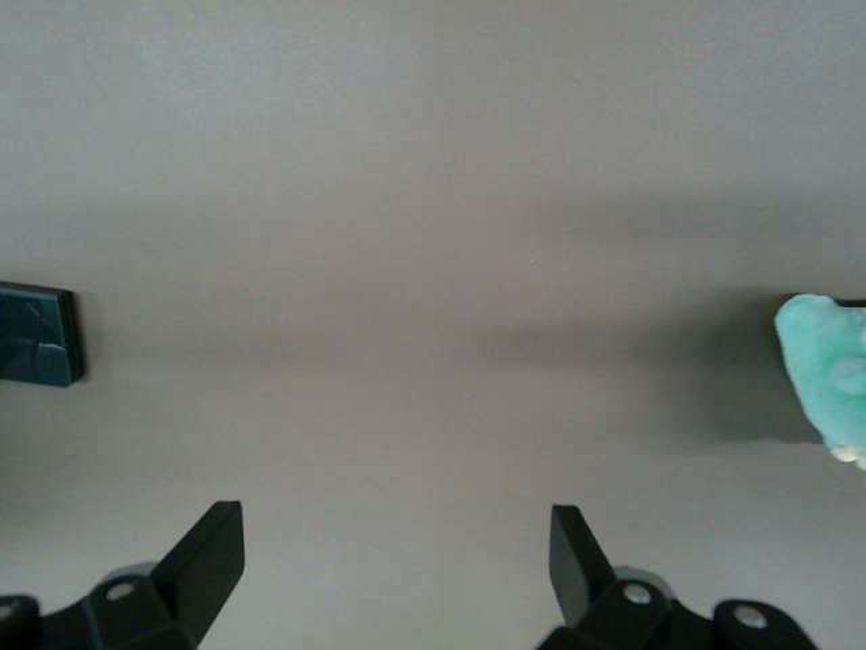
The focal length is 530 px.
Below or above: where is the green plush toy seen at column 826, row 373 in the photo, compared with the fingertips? In the photo, the green plush toy seen at column 826, row 373 is above the fingertips.
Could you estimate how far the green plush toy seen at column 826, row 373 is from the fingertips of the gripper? 312 mm from the fingertips.
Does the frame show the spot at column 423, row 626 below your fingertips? Yes.
